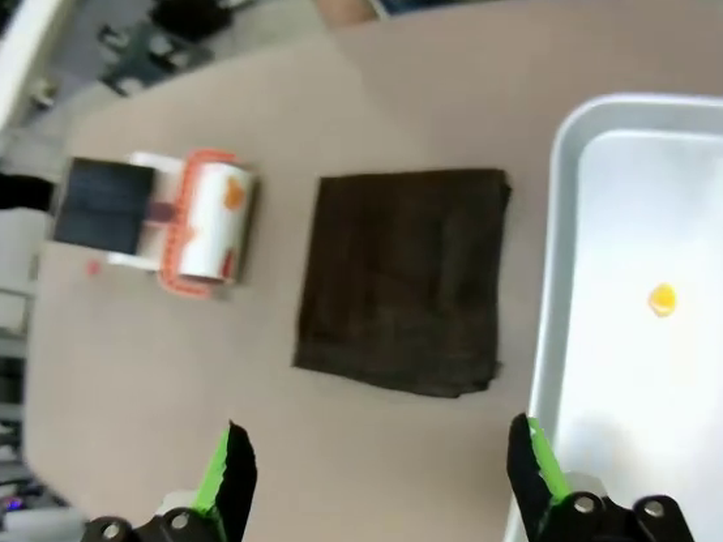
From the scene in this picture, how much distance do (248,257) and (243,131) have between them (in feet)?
0.480

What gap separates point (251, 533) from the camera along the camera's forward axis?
383mm

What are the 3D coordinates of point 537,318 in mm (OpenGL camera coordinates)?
(120, -31, -310)

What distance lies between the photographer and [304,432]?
1.238ft

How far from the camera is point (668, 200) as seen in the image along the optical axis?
277 mm

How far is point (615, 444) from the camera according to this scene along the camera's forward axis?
26.3cm

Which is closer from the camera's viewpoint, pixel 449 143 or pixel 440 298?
pixel 440 298

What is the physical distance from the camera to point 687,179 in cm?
27.2

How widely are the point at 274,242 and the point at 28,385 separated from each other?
0.577m

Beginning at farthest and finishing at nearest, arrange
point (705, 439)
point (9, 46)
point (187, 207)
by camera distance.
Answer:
point (9, 46) > point (187, 207) > point (705, 439)

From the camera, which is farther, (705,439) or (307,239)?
(307,239)

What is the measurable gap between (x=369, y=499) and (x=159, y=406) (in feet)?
0.860

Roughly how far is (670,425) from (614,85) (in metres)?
0.249

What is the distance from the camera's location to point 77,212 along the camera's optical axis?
1.254 feet

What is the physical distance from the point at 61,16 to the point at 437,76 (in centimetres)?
155.0

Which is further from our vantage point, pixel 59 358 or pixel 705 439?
pixel 59 358

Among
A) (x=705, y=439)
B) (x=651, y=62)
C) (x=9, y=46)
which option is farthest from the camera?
(x=9, y=46)

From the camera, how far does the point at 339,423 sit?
14.32 inches

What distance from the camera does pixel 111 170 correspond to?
39.4 cm

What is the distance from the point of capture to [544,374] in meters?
0.276

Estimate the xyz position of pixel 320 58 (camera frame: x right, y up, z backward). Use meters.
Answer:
(-0.042, 0.221, -0.461)

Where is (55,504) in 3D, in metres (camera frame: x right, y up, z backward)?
(-1.454, -1.087, -1.727)

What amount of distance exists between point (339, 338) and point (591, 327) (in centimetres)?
18.5
